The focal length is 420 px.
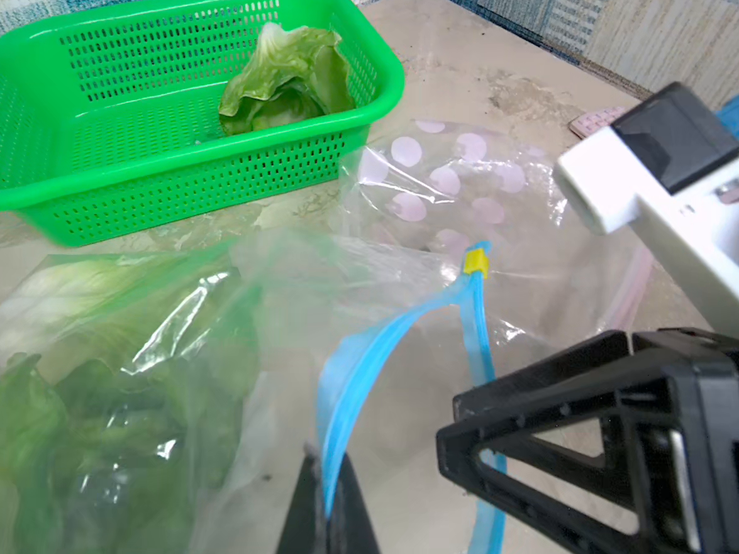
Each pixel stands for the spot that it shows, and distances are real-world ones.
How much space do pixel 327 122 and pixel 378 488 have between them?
0.242m

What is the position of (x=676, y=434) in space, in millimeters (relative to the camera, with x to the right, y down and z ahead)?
(81, 38, 127)

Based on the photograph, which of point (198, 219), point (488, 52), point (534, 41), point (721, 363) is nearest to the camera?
point (721, 363)

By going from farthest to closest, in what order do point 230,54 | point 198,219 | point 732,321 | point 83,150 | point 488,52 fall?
point 488,52 > point 230,54 > point 83,150 > point 198,219 > point 732,321

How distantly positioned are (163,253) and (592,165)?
0.332 m

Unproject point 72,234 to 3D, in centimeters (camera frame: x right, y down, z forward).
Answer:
(-25.2, -3.3, 33.2)

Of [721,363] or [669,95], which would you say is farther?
[669,95]

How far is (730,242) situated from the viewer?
15.1cm

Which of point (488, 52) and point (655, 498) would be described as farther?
point (488, 52)

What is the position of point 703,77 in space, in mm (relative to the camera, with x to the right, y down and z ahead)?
(376, -215, 499)

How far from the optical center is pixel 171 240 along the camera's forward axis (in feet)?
1.201

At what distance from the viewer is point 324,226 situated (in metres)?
0.386

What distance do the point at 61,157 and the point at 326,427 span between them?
1.524ft

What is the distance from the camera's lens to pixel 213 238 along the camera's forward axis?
37.1cm

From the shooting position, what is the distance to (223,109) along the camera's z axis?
360mm

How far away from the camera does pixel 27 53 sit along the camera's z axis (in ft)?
1.238

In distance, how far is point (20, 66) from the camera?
375 millimetres

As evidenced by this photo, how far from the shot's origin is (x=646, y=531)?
13.6cm

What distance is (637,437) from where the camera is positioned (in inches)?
5.40

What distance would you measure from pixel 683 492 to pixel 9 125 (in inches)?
19.90

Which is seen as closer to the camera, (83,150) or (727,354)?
(727,354)

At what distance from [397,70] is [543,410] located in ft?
1.000

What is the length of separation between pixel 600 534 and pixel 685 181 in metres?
0.108
